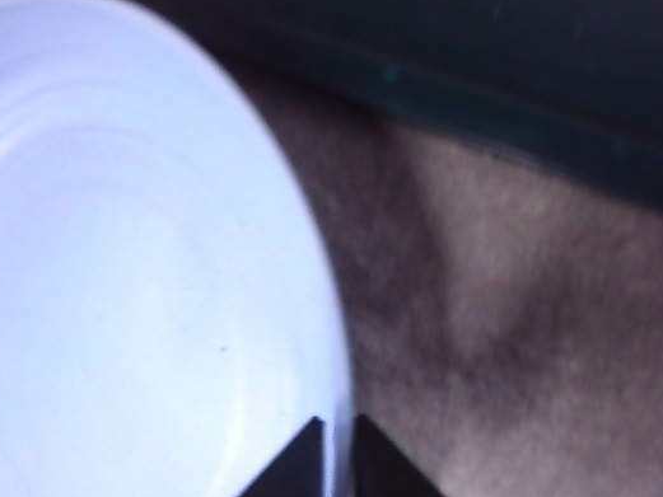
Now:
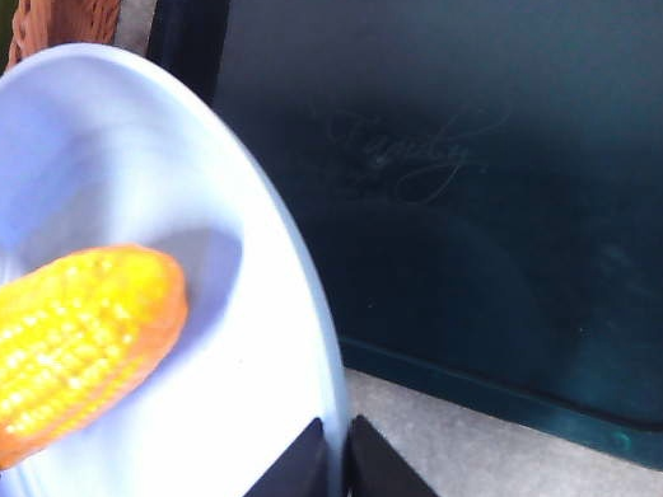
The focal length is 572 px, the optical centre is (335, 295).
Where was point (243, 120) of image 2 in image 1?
out of view
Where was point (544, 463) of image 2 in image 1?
out of view
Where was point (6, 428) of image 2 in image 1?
out of view
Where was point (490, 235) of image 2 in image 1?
out of view
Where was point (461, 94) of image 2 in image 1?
out of view
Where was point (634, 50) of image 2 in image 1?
out of view
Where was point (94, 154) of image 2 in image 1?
out of view
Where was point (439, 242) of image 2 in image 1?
out of view
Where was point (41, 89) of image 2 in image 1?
out of view
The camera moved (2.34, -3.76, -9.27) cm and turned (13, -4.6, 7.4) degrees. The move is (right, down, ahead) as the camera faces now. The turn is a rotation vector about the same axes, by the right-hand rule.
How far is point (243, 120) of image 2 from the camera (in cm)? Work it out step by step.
Same point in image 1: out of view, so can't triangulate
Depth by eye ≈ 25.6 cm
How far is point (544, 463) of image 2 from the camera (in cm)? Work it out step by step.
Same point in image 1: out of view, so can't triangulate
Depth by eye ≈ 18.6 cm
